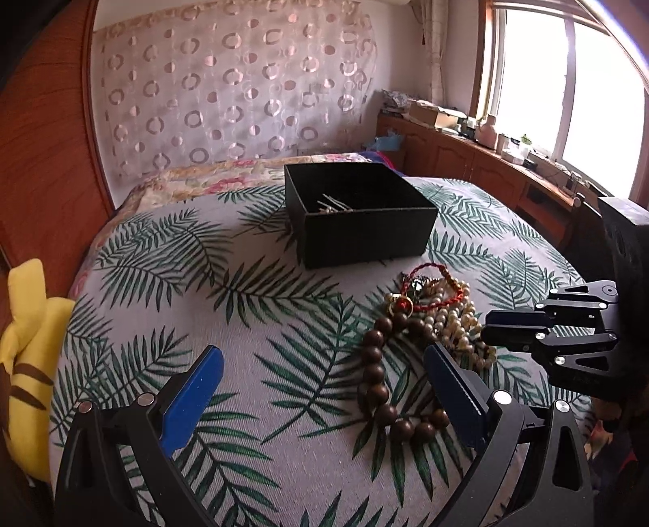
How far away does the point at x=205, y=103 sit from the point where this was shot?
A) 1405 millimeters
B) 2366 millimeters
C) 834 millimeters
A) 1405 millimeters
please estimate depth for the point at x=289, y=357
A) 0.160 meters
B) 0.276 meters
A) 0.160 meters
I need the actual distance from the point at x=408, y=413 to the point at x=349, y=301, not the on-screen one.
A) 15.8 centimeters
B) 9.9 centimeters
B) 9.9 centimeters
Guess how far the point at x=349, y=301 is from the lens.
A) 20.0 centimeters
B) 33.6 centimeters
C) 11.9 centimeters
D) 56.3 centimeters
A) 20.0 centimeters
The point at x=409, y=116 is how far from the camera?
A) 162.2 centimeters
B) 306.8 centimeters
A) 162.2 centimeters
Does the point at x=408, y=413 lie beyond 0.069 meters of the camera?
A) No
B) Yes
B) Yes
